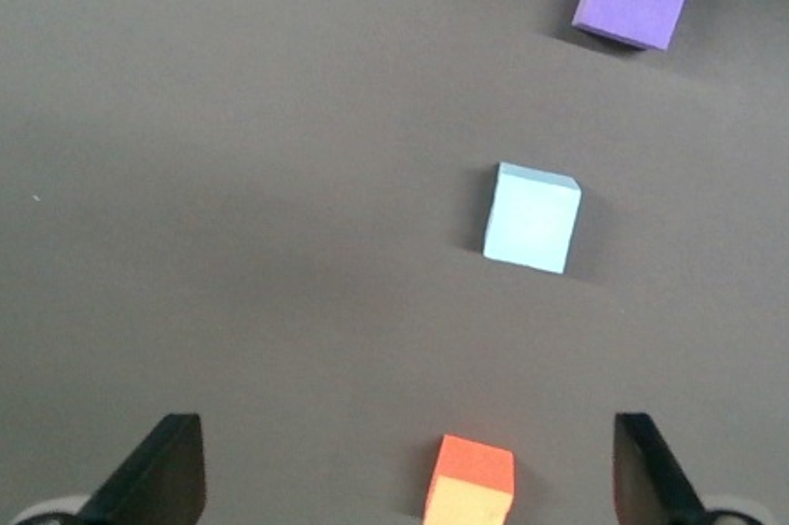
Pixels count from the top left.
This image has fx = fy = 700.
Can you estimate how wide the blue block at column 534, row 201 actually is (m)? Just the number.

0.059

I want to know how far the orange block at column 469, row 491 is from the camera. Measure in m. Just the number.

0.547

